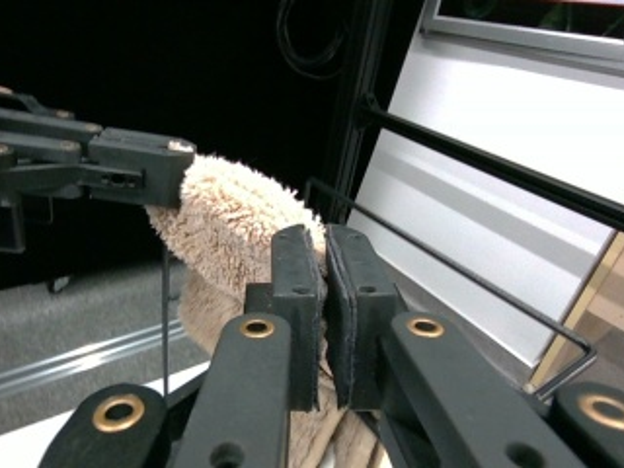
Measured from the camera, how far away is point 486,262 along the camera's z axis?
141.0cm

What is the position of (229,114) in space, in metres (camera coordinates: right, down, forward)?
(-0.256, -0.368, 1.285)

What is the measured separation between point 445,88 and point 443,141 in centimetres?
40.1

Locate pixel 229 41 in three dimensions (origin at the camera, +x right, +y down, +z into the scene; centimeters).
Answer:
(-23.3, -53.8, 116.7)

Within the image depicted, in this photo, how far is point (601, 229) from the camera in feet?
3.753

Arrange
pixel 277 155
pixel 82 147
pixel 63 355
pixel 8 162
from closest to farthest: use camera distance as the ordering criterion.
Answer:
pixel 8 162
pixel 82 147
pixel 63 355
pixel 277 155

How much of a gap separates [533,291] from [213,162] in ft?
4.410

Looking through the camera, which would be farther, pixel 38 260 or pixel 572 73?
pixel 38 260

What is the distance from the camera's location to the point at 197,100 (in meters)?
1.203

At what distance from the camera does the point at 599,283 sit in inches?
47.15

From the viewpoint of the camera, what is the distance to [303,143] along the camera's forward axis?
151.5 centimetres

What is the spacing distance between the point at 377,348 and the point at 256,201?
10.4cm

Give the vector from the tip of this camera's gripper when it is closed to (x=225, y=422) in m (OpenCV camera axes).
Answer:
(-0.010, 0.015, -0.064)

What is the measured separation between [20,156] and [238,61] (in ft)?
3.838

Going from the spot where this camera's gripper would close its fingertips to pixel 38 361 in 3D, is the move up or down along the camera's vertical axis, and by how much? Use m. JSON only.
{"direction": "down", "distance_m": 0.362}

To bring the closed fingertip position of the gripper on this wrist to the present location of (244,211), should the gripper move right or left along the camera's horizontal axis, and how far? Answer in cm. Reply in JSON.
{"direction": "left", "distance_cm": 2.7}

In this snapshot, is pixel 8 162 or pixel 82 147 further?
pixel 82 147

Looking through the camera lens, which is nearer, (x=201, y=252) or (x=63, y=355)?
(x=201, y=252)

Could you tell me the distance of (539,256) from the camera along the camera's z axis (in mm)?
1279

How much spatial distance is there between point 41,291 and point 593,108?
1727mm

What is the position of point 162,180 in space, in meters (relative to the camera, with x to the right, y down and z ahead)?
(-0.061, -0.022, 0.168)

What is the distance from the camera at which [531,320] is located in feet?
4.375

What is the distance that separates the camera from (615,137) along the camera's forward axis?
3.560ft

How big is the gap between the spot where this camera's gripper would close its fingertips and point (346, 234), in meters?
0.011

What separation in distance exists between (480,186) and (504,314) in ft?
1.373

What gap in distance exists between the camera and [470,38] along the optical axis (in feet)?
4.282

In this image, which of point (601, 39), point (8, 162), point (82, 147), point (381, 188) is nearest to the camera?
point (8, 162)
